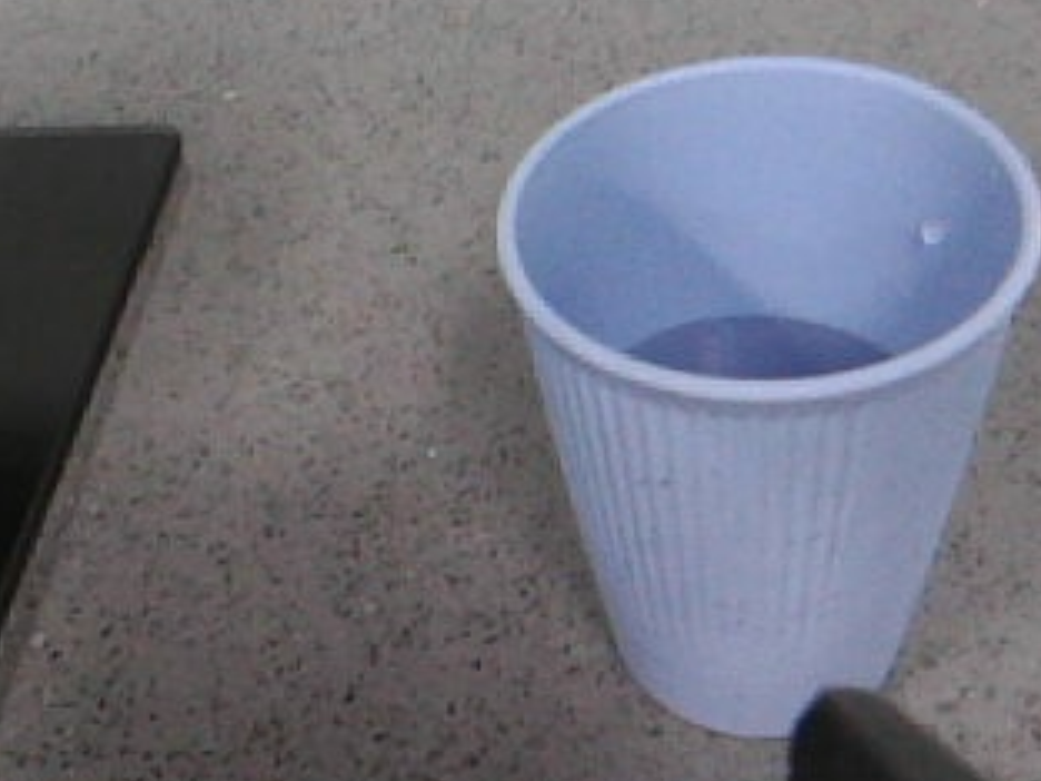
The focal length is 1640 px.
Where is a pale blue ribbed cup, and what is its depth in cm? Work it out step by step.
Pixel: (812, 235)
Opposite edges: (621, 649), (832, 62)
Size in the image = √((832 − 621)² + (649 − 62)²) = 624 px
True size ≈ 11.2 cm
Depth = focal length × true size ÷ size in the image = 1640 × 11.2 ÷ 624 = 29.4 cm
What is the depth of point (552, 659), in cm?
33.0
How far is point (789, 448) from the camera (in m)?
0.236
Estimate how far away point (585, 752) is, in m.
0.314
